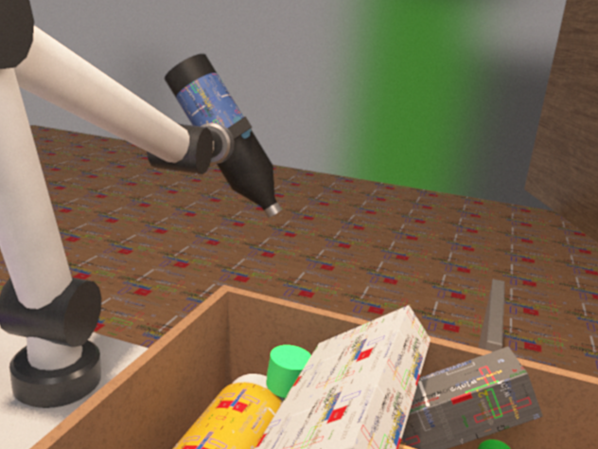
1. Camera-wise, the bottle near 220,108 or point 591,363, which is closer?
the bottle near 220,108
2. What depth would a depth sensor at the camera report for the jar near 234,418? Round it.
0.45 meters
3. the camera and point 456,371 more than 0.25 meters apart?
yes
4. Estimate the camera's range to the cylinder near 285,368. Round it.
0.48 meters
5. Depth to point 60,407, please. Round it.
0.57 meters
6. Distance, the jar near 234,418 to point 60,407? Round it.
0.22 meters
7. At what distance from the camera does point 508,422 appear? Round it.
0.43 meters
8. From the camera, how far is point 261,153? Round it.
1.02 meters
